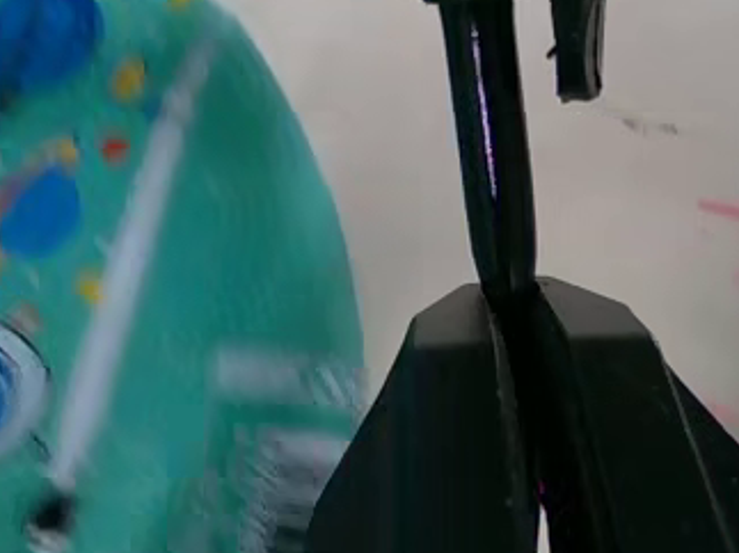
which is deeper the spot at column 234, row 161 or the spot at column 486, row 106 the spot at column 234, row 161
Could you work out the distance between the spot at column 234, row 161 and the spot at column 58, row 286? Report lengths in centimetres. about 3.3 cm
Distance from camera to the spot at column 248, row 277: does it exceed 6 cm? yep
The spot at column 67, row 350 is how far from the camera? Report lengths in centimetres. about 13.6 cm
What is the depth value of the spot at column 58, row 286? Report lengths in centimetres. about 13.6 cm
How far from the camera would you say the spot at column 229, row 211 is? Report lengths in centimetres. about 14.6 cm
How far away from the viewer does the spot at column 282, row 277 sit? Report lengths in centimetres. about 14.7 cm
